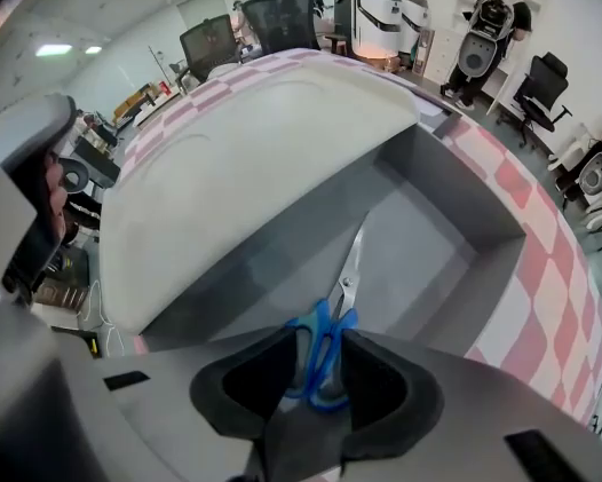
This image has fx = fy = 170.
(1) Camera-to-scissors range? Report lengths in centimeters. Roughly is fine.
Solution: 12
(2) Measure the straight-line distance from the spot at pixel 366,252 to the open grey box located at 454,205. Report lengths in centimeters. Roughly is fine.
Solution: 9
